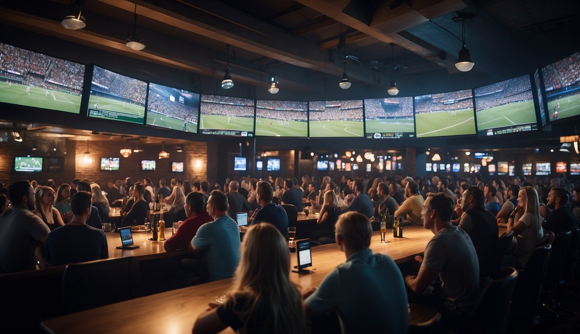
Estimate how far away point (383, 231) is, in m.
4.281
